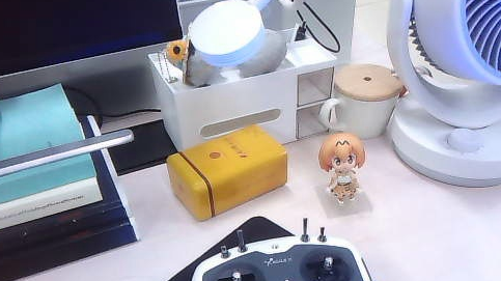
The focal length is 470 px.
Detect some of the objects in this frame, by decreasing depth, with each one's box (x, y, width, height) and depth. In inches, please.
- white mug: [318, 90, 79, 49]; 27.6 in
- white desk organizer: [149, 39, 187, 111]; 26.3 in
- yellow box: [166, 125, 121, 95]; 22.2 in
- anime figurine: [318, 133, 47, 71]; 22.0 in

